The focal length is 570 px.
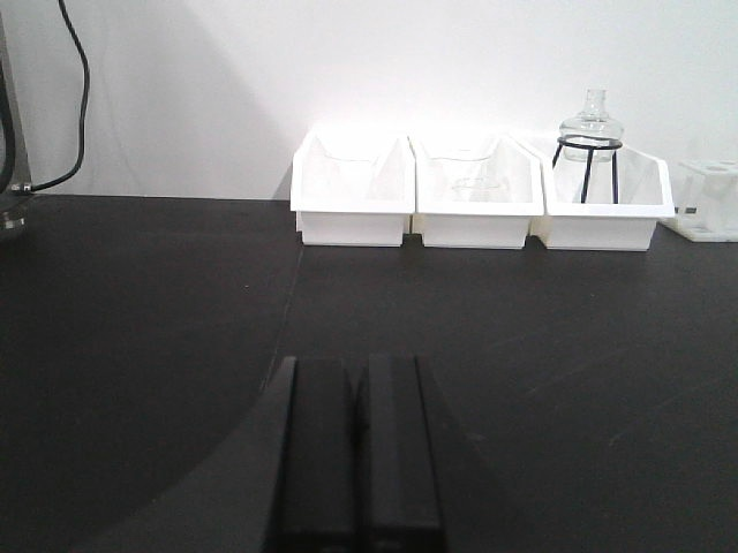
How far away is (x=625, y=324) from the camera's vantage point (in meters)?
0.553

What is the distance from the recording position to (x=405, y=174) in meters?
0.712

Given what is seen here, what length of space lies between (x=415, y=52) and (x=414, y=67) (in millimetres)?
21

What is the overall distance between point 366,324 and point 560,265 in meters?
0.279

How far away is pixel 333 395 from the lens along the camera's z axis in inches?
4.06

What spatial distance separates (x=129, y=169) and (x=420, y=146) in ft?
1.505

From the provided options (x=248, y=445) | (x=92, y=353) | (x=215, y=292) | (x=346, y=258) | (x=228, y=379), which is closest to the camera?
(x=248, y=445)

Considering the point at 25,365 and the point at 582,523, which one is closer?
the point at 582,523

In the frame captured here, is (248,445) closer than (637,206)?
Yes

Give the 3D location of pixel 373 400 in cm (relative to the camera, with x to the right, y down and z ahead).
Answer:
(0.3, 2.5, 9.7)

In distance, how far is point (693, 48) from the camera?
2.739 ft

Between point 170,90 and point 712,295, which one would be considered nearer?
point 712,295

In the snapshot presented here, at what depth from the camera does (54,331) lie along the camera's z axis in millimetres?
521

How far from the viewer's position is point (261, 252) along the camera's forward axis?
71.0 centimetres

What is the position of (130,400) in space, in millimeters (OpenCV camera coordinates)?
(-166, 110, 428)

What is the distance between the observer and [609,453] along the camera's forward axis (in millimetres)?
385

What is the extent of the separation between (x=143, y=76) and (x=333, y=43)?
0.288 meters

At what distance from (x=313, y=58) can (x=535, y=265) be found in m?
0.441

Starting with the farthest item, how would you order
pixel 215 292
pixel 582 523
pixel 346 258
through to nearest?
pixel 346 258 → pixel 215 292 → pixel 582 523

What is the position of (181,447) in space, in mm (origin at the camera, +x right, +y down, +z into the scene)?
(-114, 130, 381)

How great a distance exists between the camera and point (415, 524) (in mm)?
71

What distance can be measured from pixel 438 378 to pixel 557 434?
0.322ft

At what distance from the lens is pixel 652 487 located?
0.356 m
